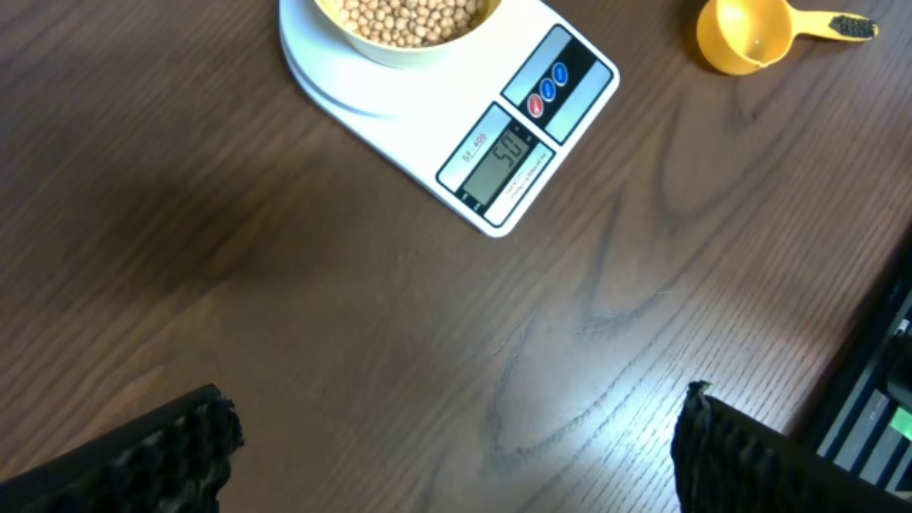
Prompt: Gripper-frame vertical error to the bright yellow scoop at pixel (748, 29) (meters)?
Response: Up 0.074 m.

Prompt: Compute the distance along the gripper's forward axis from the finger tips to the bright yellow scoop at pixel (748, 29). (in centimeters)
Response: 30.7 cm.

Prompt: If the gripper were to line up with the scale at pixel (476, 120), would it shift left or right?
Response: Right.

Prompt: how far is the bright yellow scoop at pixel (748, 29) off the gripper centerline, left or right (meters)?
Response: Right 0.212 m.

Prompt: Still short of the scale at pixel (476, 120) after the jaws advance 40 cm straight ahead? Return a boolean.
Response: False

